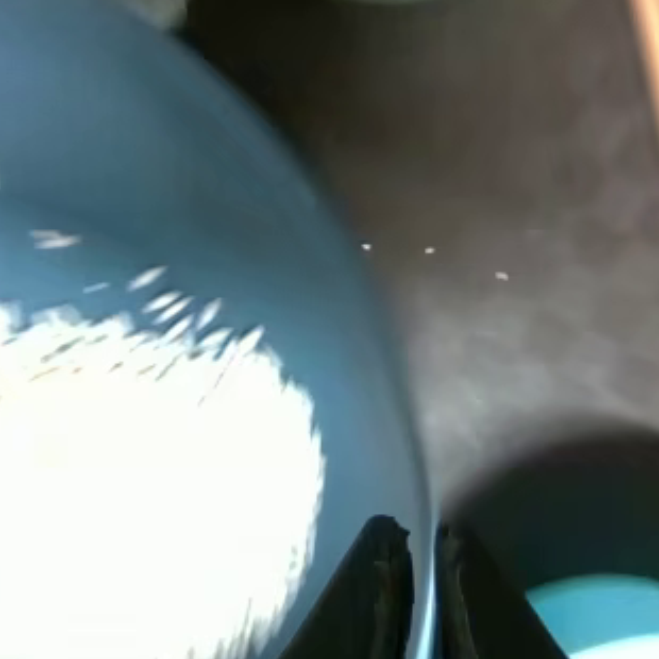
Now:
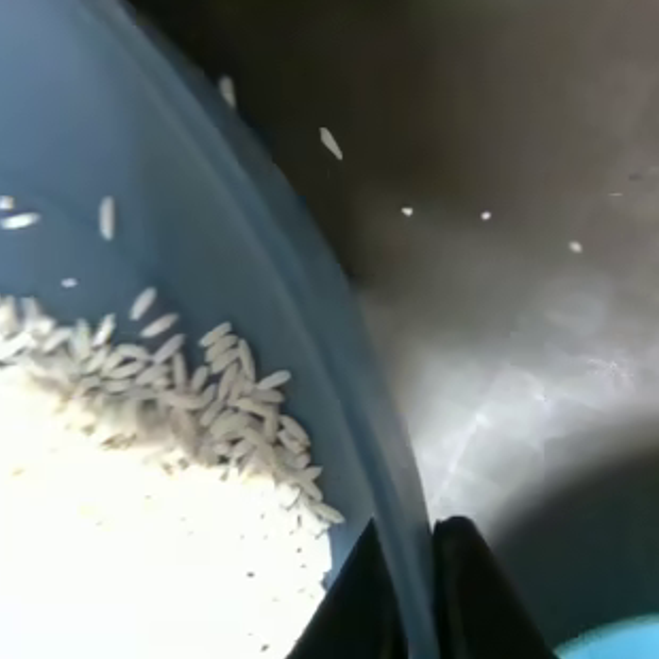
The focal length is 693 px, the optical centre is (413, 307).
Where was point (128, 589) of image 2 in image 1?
[132, 573]
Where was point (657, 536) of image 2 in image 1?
[576, 514]
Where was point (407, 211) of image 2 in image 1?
[366, 250]
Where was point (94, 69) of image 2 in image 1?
[116, 138]
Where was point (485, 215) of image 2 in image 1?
[429, 250]
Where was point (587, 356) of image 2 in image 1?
[514, 365]
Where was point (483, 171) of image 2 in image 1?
[427, 218]
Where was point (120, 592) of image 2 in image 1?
[125, 575]
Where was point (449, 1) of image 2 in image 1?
[398, 85]
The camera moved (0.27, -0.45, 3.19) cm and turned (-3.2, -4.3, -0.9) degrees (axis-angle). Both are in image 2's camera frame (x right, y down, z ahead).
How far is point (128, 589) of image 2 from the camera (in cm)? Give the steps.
Match in image 1: (132, 573)
Lens distortion: small
With the camera's turn undone = (132, 573) rotated by (3.2, 4.3, 0.9) degrees = (192, 519)
Shift in y = 519 - 589 = -70 px
Pixels from centre = 519 - 307 = 212 px
Depth = (focal length · move down - pixels from centre · move ahead) / shift = (693 · (-0.45) - 212 · 3.19) / (-70) = (-311.85 - 676.28) / (-70) = -988.13 / (-70) = 14.1 cm
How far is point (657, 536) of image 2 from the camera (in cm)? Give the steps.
Match in image 1: (576, 514)
Lens distortion: small
With the camera's turn undone = (576, 514) rotated by (3.2, 4.3, 0.9) degrees = (626, 479)
Shift in y = 479 - 536 = -57 px
Pixels from centre = 479 - 307 = 172 px
Depth = (focal length · move down - pixels from centre · move ahead) / shift = (693 · (-0.45) - 172 · 3.19) / (-57) = (-311.85 - 548.68) / (-57) = -860.53 / (-57) = 15.1 cm
